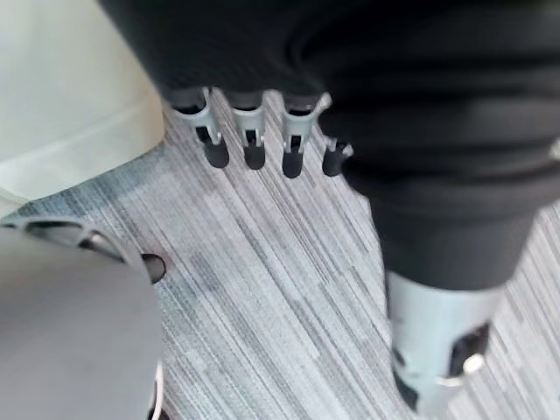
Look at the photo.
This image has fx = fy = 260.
Am I right that pixel 357,333 is closer to the camera than pixel 269,80, or not?
[A] No
[B] Yes
Answer: A
Distance, pixel 297,52 to pixel 269,80?
Answer: 1.3 centimeters
If you measured from the camera, would pixel 197,405 or pixel 521,81 be closer?
[A] pixel 521,81
[B] pixel 197,405
Answer: A
90 centimeters — is pixel 313,206 closer than that to the camera?
[A] Yes
[B] No
Answer: A
how far away is pixel 197,405 from pixel 313,206
[A] 50.2 centimeters
[B] 30.5 centimeters
Answer: A
I need to know: is pixel 297,52 over 9.5 centimeters from the camera?
[A] No
[B] Yes
Answer: A
how far apart pixel 521,81 and pixel 403,321
[A] 3.0 centimeters
[B] 5.4 centimeters
[C] 1.6 centimeters
[D] 10.0 centimeters
Answer: B
